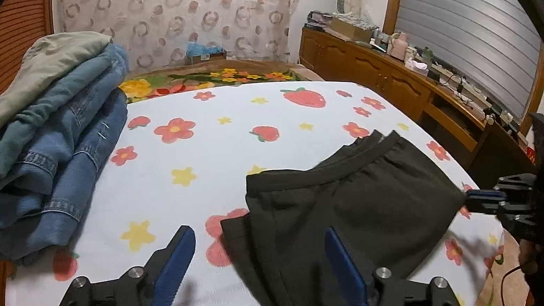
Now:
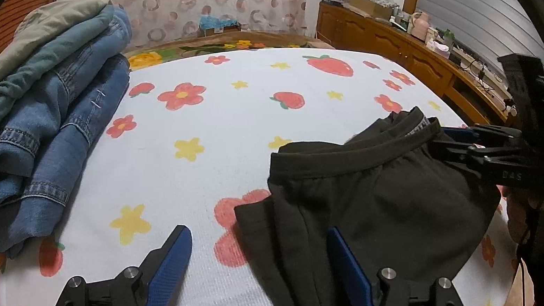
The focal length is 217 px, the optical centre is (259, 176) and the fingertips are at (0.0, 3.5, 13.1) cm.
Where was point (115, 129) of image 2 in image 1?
[119, 158]
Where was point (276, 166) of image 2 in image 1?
[250, 183]
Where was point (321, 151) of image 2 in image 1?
[288, 172]
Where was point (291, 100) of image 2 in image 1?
[267, 134]
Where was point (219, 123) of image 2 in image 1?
[207, 155]
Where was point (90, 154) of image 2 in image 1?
[97, 178]
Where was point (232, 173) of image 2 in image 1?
[218, 195]
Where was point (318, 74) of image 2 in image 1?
[293, 107]
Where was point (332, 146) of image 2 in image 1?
[299, 172]
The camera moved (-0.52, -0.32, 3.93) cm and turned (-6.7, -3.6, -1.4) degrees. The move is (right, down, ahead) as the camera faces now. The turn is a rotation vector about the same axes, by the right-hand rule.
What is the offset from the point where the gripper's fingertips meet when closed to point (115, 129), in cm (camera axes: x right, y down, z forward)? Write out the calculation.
In image 1: (119, 158)
Lens distortion: noticeable, but triangulation still works here
Corrected for the turn = (119, 158) rotated by (6.7, 3.6, 1.4) degrees = (136, 130)
Parallax in x = 136 - 115 = 21 px
Pixels from centre = 136 - 259 = -123 px
Depth = (focal length * move right - pixels from centre * move ahead) / parallax = (217 * (-0.52) - (-123) * 3.93) / 21 = (-112.84 - (-483.39)) / 21 = 370.55 / 21 = 17.6 cm
Right of the camera ≈ -14.1 cm
Down from the camera ≈ -4.6 cm
From the fingertips = (right, down, depth) - fingertips = (-14.1, -4.6, 17.6) - (0.0, 3.5, 13.1) = (-14.1, -8.1, 4.5) cm
If I closed now, would that point be between the fingertips? no
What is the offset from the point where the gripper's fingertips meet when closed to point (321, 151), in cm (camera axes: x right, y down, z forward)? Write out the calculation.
In image 1: (288, 172)
Lens distortion: too large to triangulate
Depth ≈ 14.9 cm
Right of the camera ≈ 4.4 cm
Down from the camera ≈ -1.8 cm
From the fingertips = (right, down, depth) - fingertips = (4.4, -1.8, 14.9) - (0.0, 3.5, 13.1) = (4.4, -5.3, 1.8) cm
If I closed now, would that point be between the fingertips? no
